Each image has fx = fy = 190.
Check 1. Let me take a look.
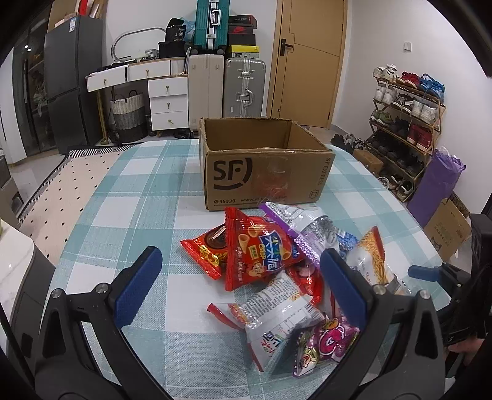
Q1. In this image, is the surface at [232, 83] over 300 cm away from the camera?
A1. no

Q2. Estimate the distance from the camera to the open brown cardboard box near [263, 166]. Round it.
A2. 30 cm

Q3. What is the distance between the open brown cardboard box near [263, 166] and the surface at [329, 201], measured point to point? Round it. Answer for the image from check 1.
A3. 18 cm

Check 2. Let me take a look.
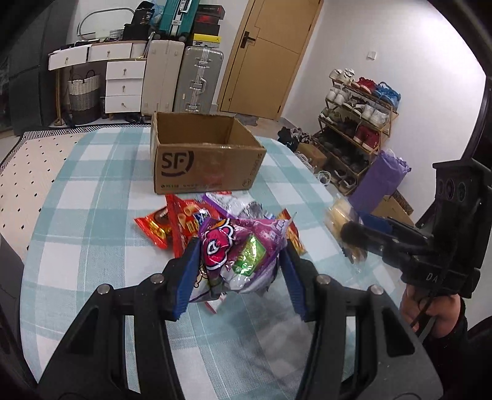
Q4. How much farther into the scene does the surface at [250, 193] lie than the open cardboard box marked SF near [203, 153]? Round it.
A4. 10 cm

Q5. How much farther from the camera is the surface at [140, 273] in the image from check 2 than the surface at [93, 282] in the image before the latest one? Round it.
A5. 6 cm

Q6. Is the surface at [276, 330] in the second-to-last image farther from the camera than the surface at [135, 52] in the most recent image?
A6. no

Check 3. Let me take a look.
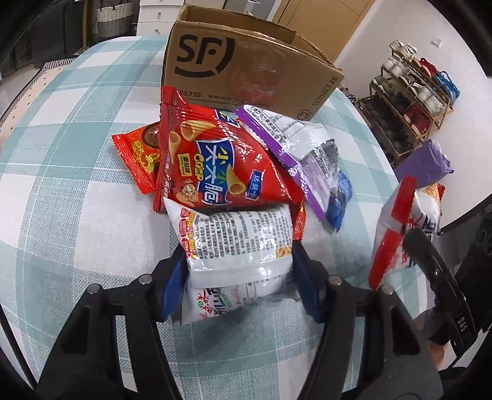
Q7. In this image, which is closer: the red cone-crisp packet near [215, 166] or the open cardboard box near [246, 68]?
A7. the red cone-crisp packet

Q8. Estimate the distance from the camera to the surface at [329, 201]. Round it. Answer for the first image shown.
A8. 38 cm

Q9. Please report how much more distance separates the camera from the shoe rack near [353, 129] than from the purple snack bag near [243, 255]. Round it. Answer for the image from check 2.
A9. 159 cm

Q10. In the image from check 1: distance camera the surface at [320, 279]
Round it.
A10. 18 cm

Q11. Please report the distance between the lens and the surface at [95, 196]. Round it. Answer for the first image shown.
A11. 35 cm

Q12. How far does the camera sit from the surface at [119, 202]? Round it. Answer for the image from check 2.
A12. 34 cm

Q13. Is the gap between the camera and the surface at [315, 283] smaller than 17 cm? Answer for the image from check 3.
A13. yes

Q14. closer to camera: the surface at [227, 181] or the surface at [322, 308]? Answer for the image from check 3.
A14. the surface at [322, 308]

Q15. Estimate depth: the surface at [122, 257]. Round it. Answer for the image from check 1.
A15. 25 cm

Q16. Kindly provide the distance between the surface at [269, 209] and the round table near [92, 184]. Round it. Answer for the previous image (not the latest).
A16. 43 cm

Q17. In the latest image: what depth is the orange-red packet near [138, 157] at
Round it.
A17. 15 cm

